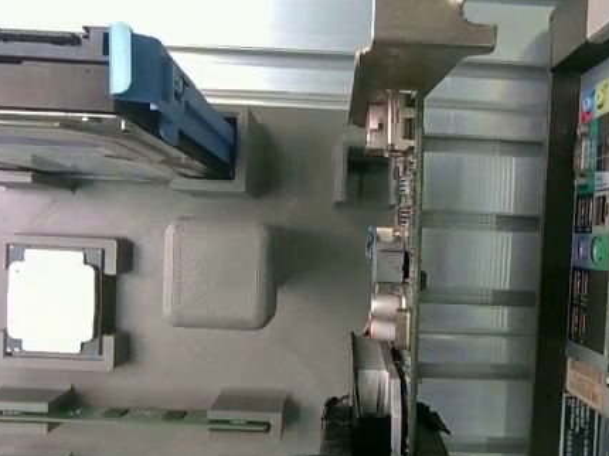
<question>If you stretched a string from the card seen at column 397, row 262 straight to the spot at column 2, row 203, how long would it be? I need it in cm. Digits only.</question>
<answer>23.5</answer>
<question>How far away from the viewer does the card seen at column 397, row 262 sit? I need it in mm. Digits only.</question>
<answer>142</answer>
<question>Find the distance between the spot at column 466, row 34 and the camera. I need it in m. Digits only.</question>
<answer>0.105</answer>
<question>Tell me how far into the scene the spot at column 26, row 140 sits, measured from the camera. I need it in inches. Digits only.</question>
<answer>7.0</answer>
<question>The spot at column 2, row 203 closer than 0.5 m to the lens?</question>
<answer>yep</answer>
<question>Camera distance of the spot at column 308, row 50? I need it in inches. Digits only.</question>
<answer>11.6</answer>
